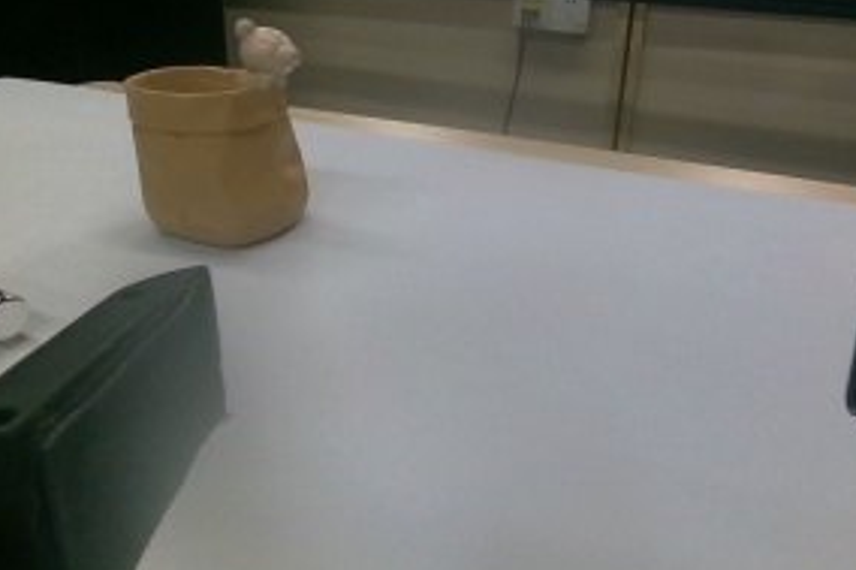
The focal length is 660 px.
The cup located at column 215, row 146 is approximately 77 millimetres in width.
